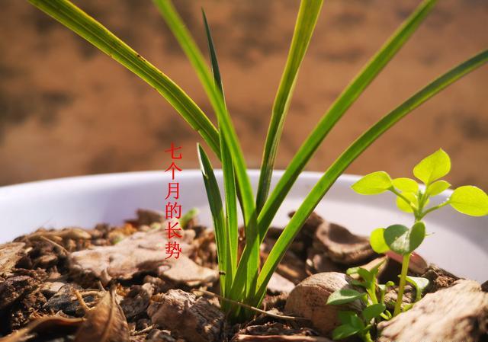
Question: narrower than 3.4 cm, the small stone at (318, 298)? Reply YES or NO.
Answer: YES

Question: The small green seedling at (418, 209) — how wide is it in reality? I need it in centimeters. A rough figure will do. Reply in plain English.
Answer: The small green seedling at (418, 209) has a width of 4 cm.

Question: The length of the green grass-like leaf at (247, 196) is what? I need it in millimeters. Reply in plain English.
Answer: The estimated length of the green grass-like leaf at (247, 196) is 87 mm.

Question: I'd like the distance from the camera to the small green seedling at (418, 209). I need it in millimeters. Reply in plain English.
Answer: From the lens, the small green seedling at (418, 209) is about 211 mm away.

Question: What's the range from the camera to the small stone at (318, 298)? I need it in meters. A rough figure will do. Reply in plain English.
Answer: The z-distance from the camera to the small stone at (318, 298) is 0.21 m.

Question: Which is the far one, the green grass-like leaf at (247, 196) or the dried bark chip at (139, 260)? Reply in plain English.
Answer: Ranking the green grass-like leaf at (247, 196) and the dried bark chip at (139, 260) by depth, the farther comes out as the dried bark chip.

